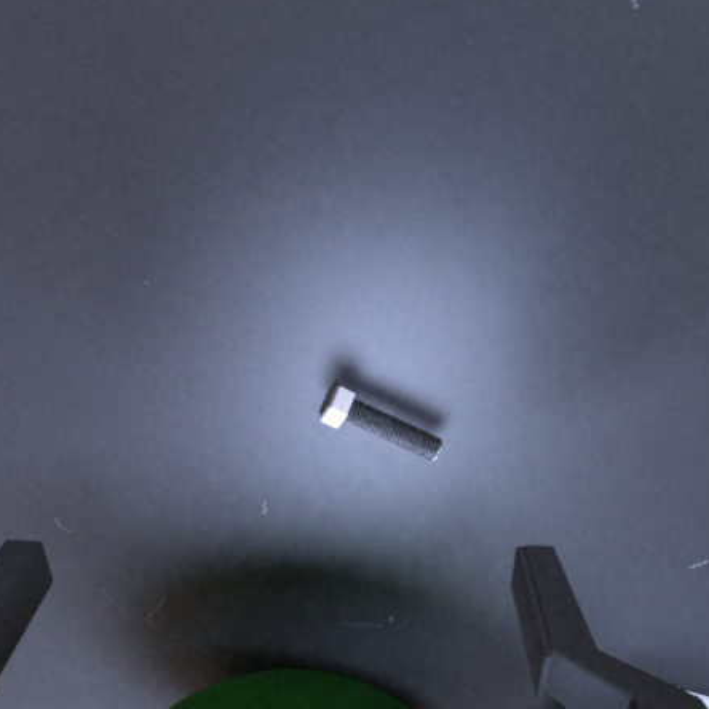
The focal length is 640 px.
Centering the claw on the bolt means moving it 20 mm to the right and 18 mm up.
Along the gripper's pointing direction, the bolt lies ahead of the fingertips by 26 mm.
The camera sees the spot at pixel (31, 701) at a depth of 318 mm.
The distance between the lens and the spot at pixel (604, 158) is 111 mm.
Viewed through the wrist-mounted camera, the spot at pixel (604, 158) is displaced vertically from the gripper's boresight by 81 mm up.
